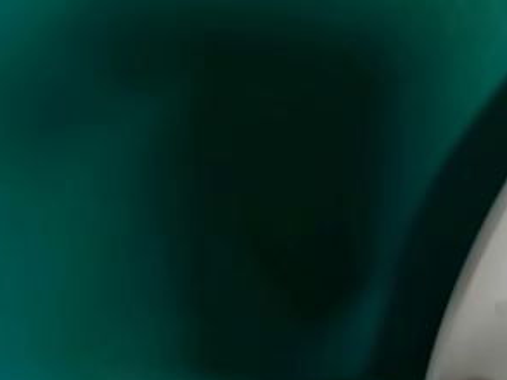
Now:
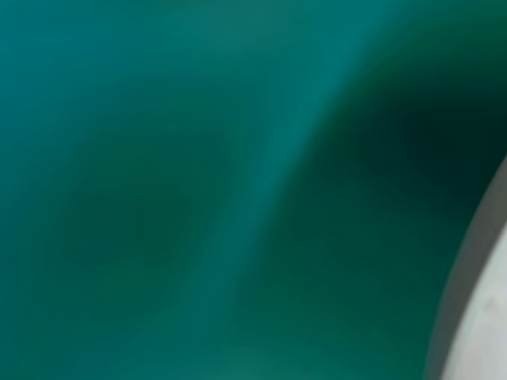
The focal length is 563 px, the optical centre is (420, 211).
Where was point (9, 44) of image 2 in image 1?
out of view
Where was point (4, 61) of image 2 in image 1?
out of view
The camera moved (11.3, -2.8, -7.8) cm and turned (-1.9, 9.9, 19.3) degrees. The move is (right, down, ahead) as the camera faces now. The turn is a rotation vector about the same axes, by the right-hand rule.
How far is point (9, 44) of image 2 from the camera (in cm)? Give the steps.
In image 1: out of view, so can't triangulate
Estimated depth ≈ 15.7 cm
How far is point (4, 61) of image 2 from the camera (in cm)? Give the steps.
In image 1: out of view, so can't triangulate
Estimated depth ≈ 15.7 cm
